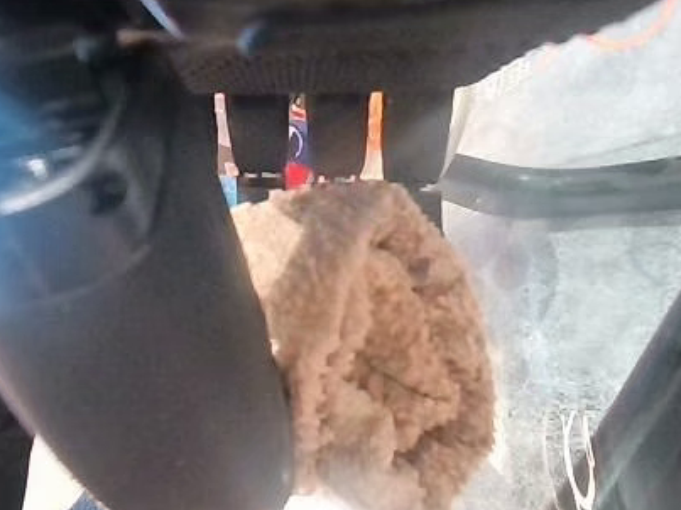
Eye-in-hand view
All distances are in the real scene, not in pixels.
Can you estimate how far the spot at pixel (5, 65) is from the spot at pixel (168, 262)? Roughly 2.9 centimetres
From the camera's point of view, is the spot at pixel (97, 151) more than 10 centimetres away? No
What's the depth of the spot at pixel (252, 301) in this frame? Roughly 8.2 centimetres
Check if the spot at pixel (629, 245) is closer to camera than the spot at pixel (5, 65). No
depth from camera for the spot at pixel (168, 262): Roughly 6.5 centimetres
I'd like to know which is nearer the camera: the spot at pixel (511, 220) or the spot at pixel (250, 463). The spot at pixel (250, 463)
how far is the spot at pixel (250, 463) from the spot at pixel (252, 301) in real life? Roughly 2.9 centimetres
